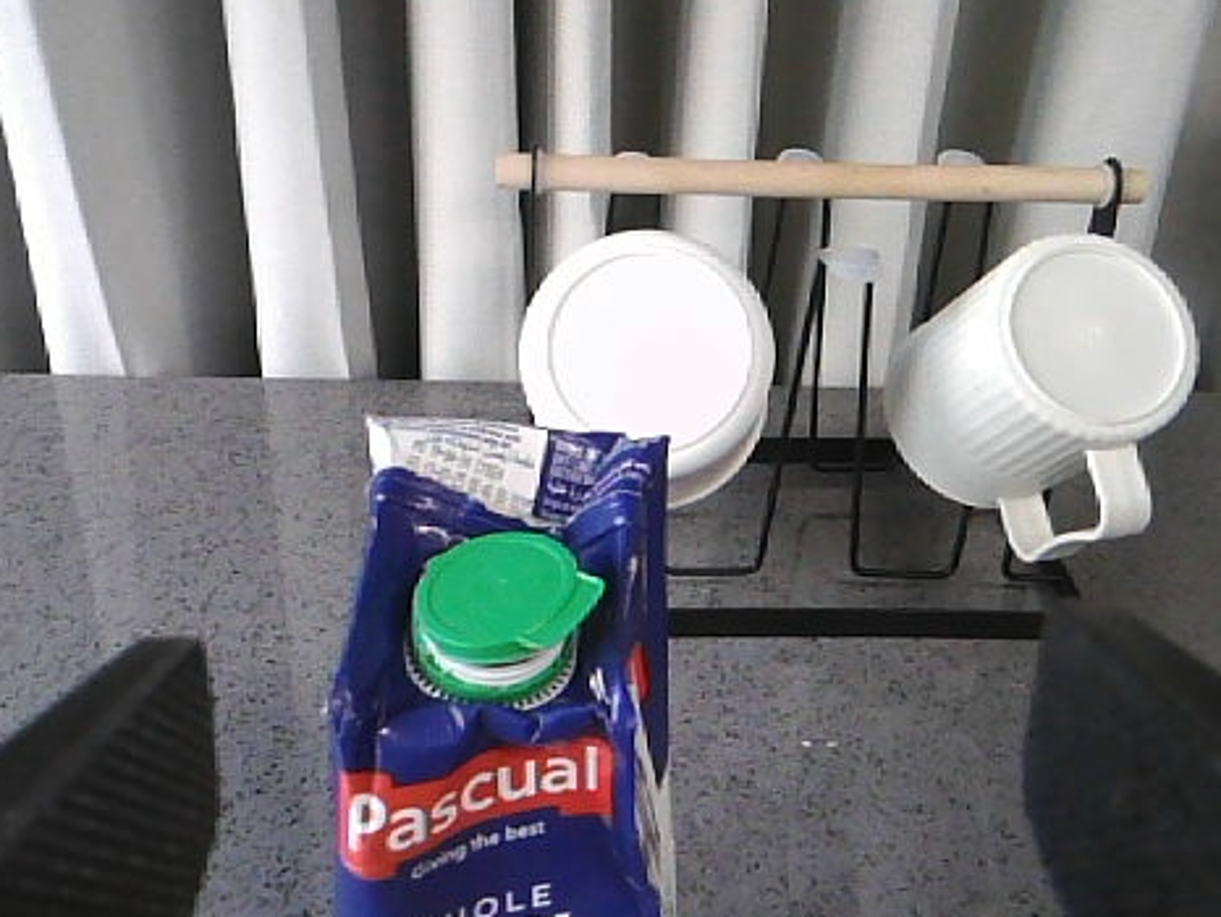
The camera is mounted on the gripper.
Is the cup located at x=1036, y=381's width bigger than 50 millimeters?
yes

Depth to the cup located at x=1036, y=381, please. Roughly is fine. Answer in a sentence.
It's 423 millimeters away.

